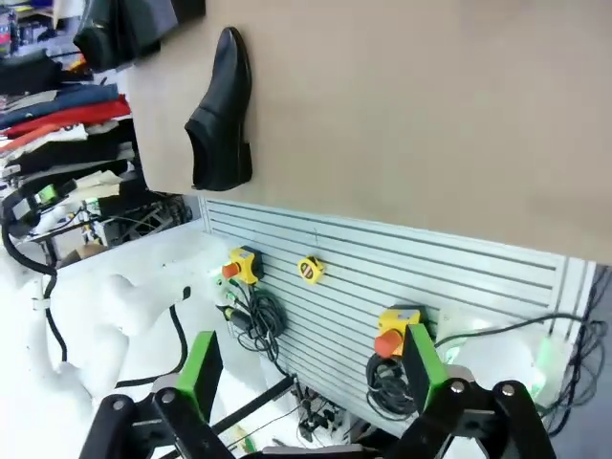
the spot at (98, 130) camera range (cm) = 156.1
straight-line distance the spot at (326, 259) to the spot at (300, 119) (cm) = 34.7
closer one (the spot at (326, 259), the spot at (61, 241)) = spot at (326, 259)
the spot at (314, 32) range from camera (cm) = 40.2
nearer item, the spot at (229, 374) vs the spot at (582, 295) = spot at (582, 295)
